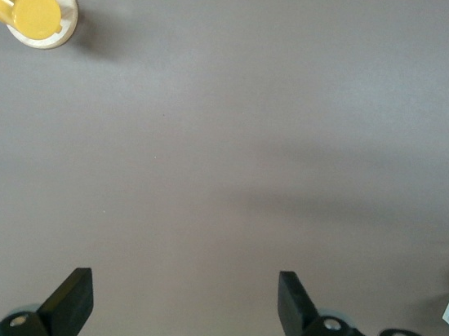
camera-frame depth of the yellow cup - 40 centimeters
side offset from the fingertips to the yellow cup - left by 23 centimeters
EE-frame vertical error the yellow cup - up by 25 centimeters
